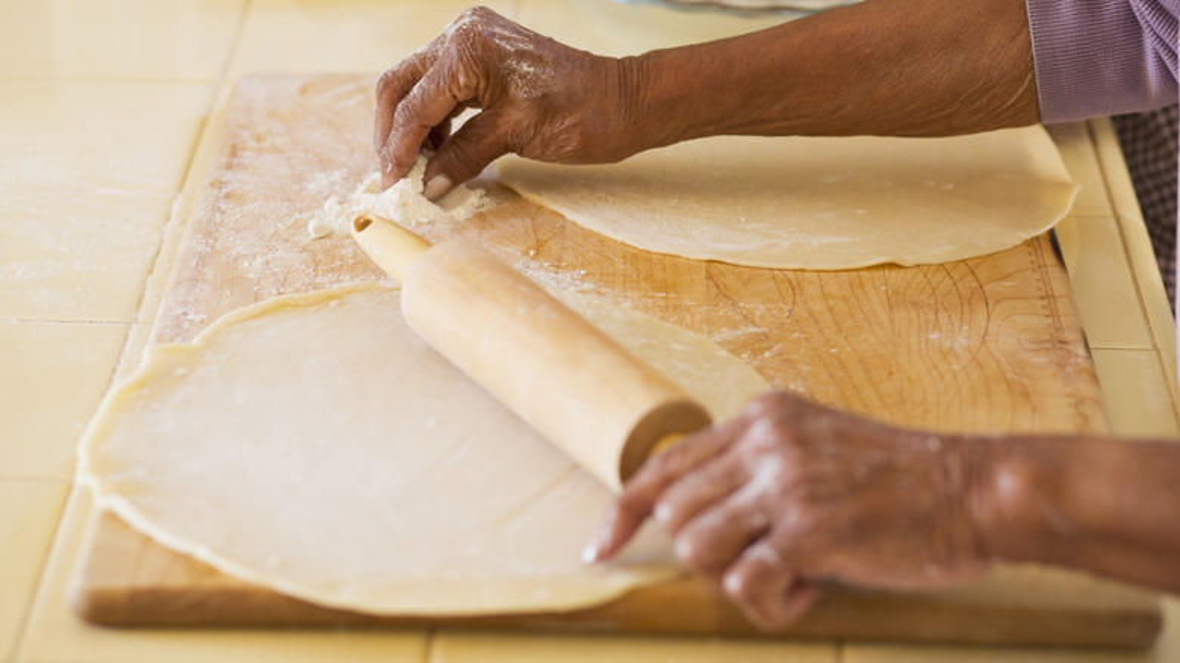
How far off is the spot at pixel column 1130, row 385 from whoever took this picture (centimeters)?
approximately 92.3 cm
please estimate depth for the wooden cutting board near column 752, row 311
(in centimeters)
approximately 92.6 cm
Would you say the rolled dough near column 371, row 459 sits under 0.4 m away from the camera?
no
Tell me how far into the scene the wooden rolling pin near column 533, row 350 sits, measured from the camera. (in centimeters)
approximately 80.8 cm
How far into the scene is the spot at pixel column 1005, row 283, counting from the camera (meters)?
approximately 0.959 m
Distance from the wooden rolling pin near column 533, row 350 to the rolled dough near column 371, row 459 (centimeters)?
approximately 8.6 cm
